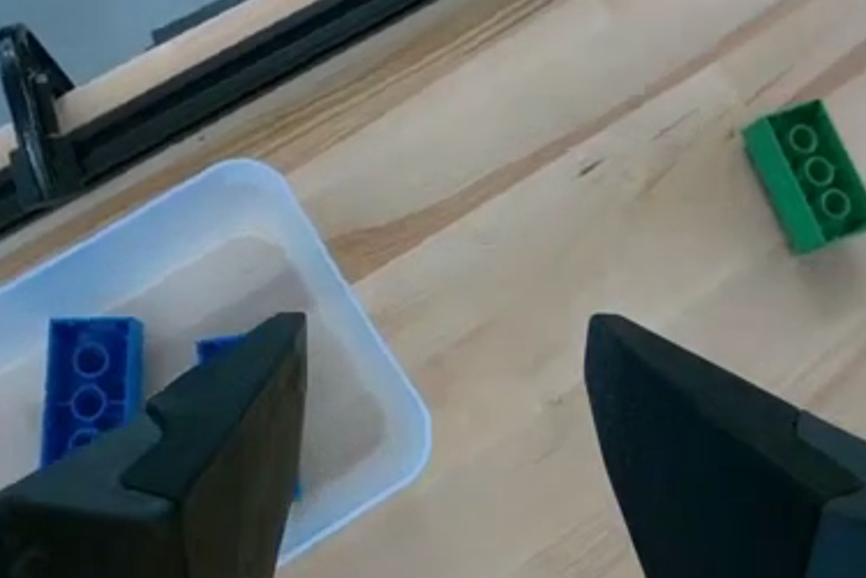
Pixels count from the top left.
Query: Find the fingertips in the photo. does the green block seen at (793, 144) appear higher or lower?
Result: higher
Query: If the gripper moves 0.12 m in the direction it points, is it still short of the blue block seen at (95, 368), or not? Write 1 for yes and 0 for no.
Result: 1
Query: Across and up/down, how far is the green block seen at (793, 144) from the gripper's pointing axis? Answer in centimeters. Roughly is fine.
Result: 17 cm right, 3 cm down
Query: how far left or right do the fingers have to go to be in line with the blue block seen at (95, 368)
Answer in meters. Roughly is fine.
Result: 0.13 m left
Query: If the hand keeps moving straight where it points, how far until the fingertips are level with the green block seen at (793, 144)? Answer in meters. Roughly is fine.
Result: 0.23 m
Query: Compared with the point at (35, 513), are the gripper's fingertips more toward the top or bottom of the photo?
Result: top
